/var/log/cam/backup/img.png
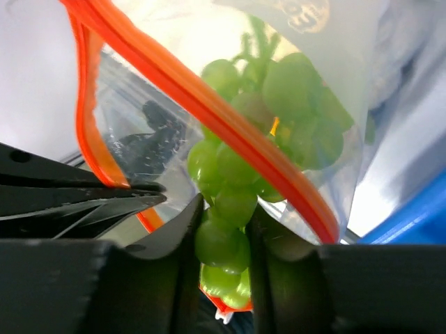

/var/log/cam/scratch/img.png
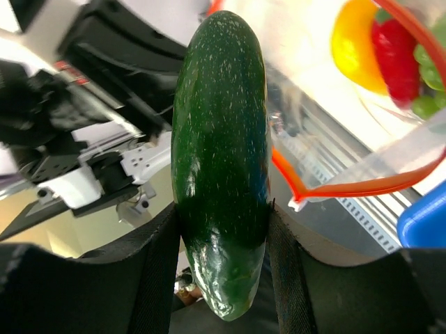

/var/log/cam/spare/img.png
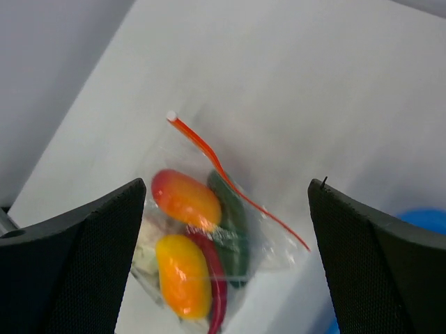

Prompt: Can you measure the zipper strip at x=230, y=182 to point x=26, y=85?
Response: 0.444 m

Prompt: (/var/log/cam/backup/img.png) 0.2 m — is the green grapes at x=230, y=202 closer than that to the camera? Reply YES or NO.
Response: YES

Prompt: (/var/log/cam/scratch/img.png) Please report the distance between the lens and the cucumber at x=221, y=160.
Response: 0.108 m

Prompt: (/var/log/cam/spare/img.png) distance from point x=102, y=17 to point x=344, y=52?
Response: 0.487 m

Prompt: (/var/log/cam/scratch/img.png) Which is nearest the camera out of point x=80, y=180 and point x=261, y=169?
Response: Point x=261, y=169

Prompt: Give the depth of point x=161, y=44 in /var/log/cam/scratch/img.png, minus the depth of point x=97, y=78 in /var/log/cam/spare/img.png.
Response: -0.370 m

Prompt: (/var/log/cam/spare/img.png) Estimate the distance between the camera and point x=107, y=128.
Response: 0.523 m

